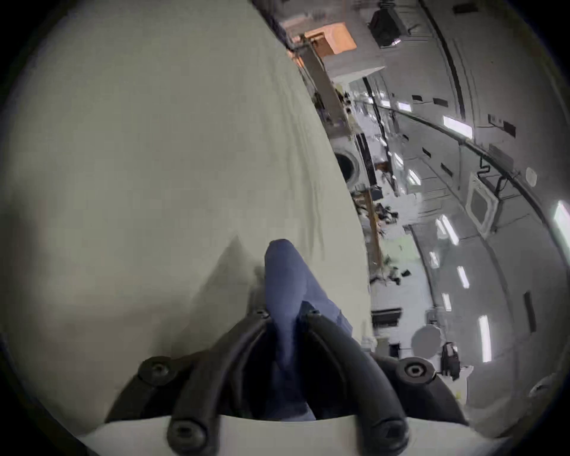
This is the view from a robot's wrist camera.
<question>In this picture, how far from the camera is the spot at pixel (354, 141)?</question>
<answer>It's roughly 1.300 m from the lens.</answer>
<question>Estimate the distance between the camera and the spot at pixel (339, 130).</question>
<answer>Estimated at 1.438 m.</answer>
<question>what's the real distance the spot at pixel (216, 110) to the spot at pixel (373, 215)</question>
<answer>roughly 1.976 m</answer>
<question>is the spot at pixel (231, 264) closer than 0.2 m to the camera
Yes or no?</question>
<answer>Yes.</answer>
<question>How far are the spot at pixel (339, 130) and the spot at pixel (231, 264) from each other?</question>
<answer>Close to 1.740 m.</answer>
<question>Which one is deeper in the image, the spot at pixel (190, 292) or the spot at pixel (216, 110)?</question>
<answer>Farther: the spot at pixel (216, 110)</answer>
<question>What's the distance to the spot at pixel (373, 215) from the camera position?</question>
<answer>Somewhere near 1.781 m.</answer>
<question>how far away is the spot at pixel (345, 265) from the camera in this shot</question>
<answer>It's 0.568 m away.</answer>
